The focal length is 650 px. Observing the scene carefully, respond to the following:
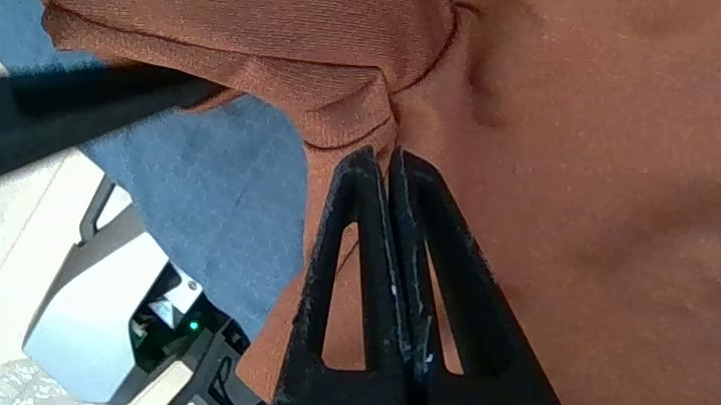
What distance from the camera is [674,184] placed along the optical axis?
175 mm

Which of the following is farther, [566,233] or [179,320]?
[179,320]

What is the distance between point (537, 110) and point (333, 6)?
0.07m

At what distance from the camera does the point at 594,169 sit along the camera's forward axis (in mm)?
183

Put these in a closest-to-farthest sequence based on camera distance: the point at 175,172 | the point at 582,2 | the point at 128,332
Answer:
the point at 582,2
the point at 175,172
the point at 128,332

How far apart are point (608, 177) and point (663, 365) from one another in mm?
53

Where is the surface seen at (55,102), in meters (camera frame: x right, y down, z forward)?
(-0.073, -0.024, 0.149)

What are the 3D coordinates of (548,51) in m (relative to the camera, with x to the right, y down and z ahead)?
(0.050, -0.041, 0.174)

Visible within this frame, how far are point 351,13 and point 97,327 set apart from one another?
0.77 meters

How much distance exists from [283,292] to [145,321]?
638 mm

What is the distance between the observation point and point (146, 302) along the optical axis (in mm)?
780

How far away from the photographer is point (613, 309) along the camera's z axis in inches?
7.40

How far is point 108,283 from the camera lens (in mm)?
773

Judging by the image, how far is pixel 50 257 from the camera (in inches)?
47.76

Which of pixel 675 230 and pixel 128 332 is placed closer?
pixel 675 230

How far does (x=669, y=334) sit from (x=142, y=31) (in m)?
0.16

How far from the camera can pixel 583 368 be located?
0.631ft

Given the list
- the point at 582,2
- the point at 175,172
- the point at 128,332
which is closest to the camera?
the point at 582,2

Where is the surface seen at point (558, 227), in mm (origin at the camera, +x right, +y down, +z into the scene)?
(57, 7, 192)

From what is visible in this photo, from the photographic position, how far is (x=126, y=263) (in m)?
0.74

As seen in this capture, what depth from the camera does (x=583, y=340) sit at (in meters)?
0.19

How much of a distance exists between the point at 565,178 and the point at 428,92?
0.156 ft
